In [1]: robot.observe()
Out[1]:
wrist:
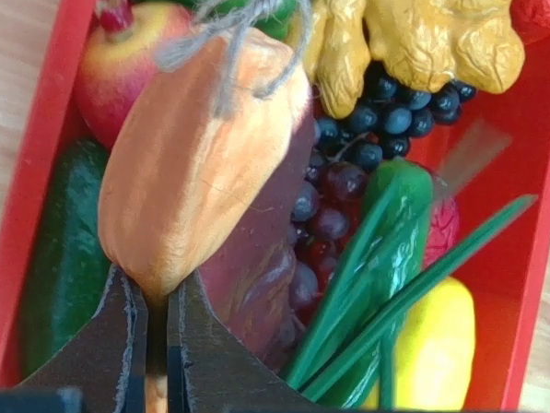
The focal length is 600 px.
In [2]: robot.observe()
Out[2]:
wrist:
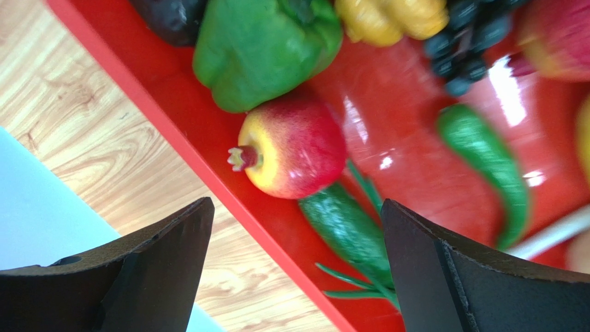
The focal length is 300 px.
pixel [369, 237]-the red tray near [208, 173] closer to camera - The red tray near [208, 173]
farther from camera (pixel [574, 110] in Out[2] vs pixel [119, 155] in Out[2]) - Pixel [119, 155] in Out[2]
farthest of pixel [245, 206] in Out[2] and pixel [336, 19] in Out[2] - Pixel [245, 206] in Out[2]
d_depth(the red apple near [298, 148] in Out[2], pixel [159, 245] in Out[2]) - 0.093 m
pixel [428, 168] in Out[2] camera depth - 0.253 m
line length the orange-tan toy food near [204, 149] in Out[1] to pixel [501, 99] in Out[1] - 0.335 m
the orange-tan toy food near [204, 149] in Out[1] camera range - 0.111 m
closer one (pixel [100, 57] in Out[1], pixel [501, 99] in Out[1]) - Pixel [100, 57] in Out[1]
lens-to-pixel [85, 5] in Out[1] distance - 0.234 m
